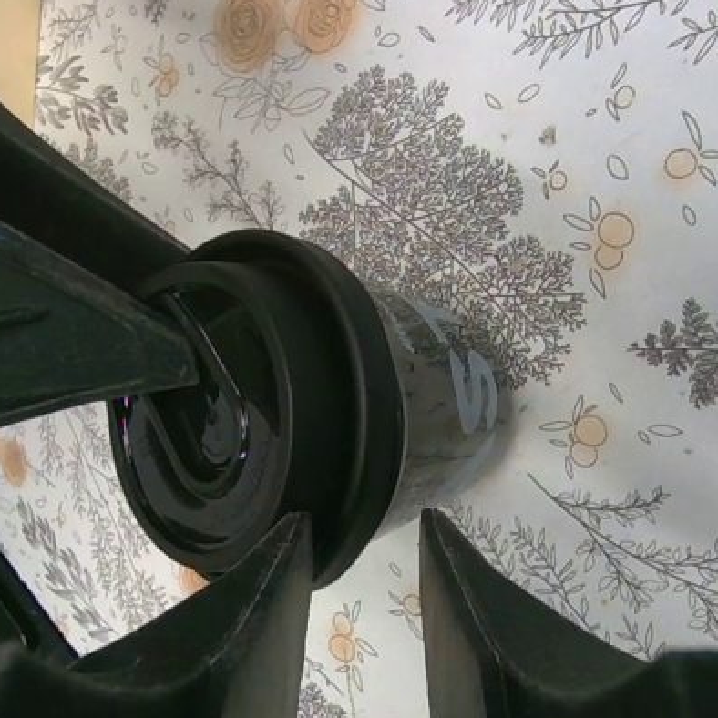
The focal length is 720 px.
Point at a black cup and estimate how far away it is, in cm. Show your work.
Pixel: (339, 407)
Edge pixels: (186, 260), (378, 533)
Apparent span = √((378 − 186)² + (533 − 260)²) = 334 px
Physical span ≈ 7.4 cm
Depth = focal length × physical span ÷ apparent span = 720 × 7.4 ÷ 334 = 16.0 cm
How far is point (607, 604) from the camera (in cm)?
22.2
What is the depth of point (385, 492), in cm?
15.1
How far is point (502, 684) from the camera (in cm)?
6.3
